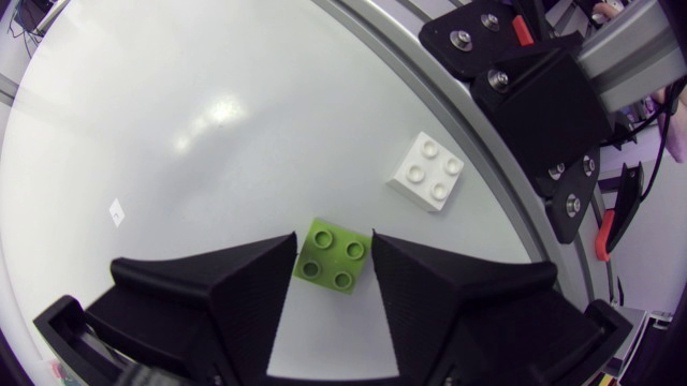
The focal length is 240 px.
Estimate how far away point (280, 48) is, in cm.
15.2
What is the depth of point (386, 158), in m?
0.142
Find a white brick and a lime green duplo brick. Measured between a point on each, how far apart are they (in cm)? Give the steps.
White brick: at (426, 171), depth ≈ 12.2 cm
Lime green duplo brick: at (334, 255), depth ≈ 11.6 cm
Gap in the image plane ≈ 6.4 cm
Depth gap = 12.2 − 11.6 = 0.6 cm
Total distance = √(gap in the image plane² + depth gap²) = √(6.4² + 0.6²) = 6.4 cm
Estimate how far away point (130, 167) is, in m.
0.137
